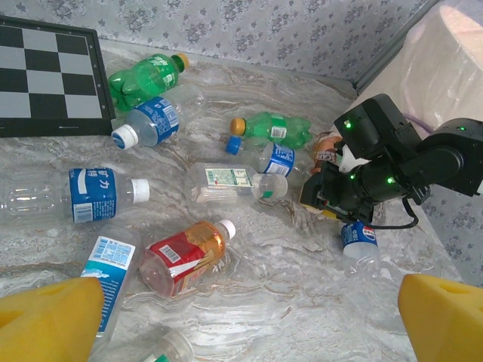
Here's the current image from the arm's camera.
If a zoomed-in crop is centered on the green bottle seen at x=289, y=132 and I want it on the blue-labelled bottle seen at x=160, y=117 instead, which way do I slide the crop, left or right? left
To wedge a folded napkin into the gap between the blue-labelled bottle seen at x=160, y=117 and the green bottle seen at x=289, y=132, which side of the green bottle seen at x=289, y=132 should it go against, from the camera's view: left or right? left
